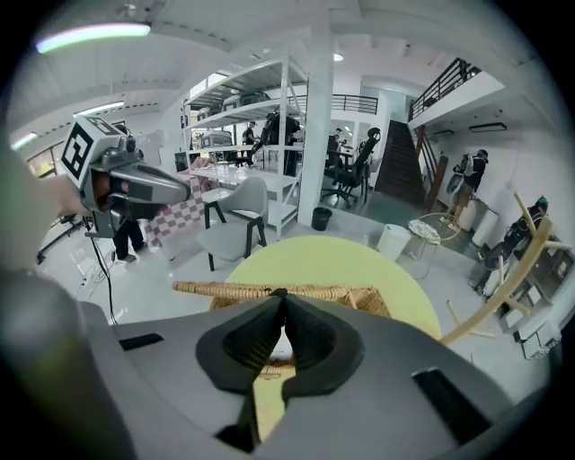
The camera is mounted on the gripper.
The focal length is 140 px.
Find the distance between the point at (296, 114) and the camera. 1.315 metres
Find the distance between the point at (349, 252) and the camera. 0.461 metres
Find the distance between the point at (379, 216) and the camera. 1.730 metres
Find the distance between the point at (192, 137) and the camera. 4.141 metres
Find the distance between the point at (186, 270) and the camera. 1.159 metres
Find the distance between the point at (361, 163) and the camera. 1.615 metres
